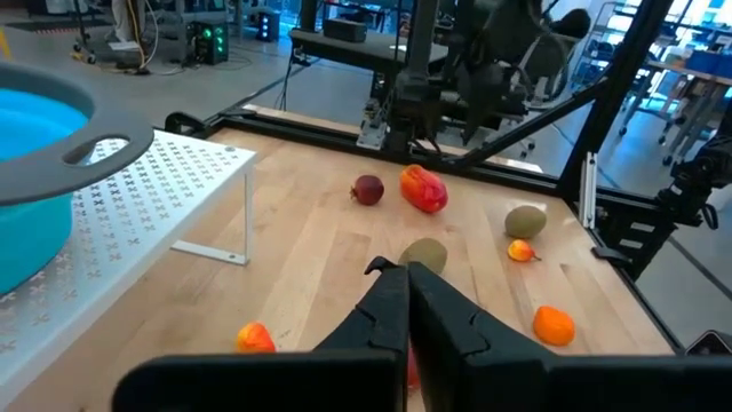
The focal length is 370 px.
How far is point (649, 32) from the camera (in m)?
0.605
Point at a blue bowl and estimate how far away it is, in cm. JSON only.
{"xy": [39, 119], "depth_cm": 22.5}
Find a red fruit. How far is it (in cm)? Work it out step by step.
Location: (367, 190)
Edge pixels: (356, 181), (380, 198)
Span in pixels = sqrt((380 - 356)**2 + (198 - 181)**2) = 29 px
True span ~ 4.7 cm
Distance from the camera = focal length * true span / span in pixels = 370 * 4.7 / 29 = 60.0 cm
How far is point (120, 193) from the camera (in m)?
0.269
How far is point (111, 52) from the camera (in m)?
3.775
